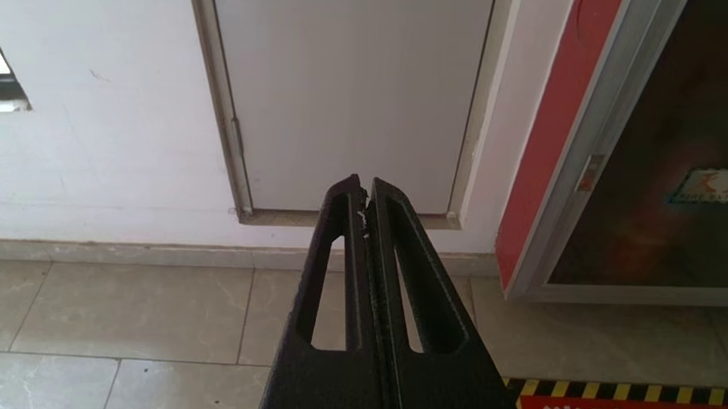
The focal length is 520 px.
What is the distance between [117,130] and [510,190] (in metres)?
0.89

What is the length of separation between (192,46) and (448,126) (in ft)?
1.81

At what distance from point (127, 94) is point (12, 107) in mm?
270

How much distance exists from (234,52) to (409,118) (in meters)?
0.39

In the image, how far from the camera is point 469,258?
141.2cm

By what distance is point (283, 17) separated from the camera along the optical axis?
95.4 centimetres

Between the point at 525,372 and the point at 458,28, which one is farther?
the point at 525,372

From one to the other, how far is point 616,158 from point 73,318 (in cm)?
131.5

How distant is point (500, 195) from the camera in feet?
4.10

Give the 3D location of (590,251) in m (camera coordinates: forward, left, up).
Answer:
(1.118, -0.465, -0.098)

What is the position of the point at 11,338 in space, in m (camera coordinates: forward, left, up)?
(1.267, 0.915, -0.348)

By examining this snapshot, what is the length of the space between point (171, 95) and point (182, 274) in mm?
575

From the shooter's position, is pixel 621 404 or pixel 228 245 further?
pixel 228 245

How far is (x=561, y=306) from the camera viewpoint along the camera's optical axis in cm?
138.5

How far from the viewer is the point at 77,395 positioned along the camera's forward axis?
3.870 ft

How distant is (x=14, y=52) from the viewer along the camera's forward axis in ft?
3.16

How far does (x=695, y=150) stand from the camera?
91.6cm

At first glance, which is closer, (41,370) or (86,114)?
(86,114)

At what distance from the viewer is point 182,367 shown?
1.24m

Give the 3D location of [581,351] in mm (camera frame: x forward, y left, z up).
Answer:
(1306, -526, -359)

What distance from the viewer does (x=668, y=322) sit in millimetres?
1360
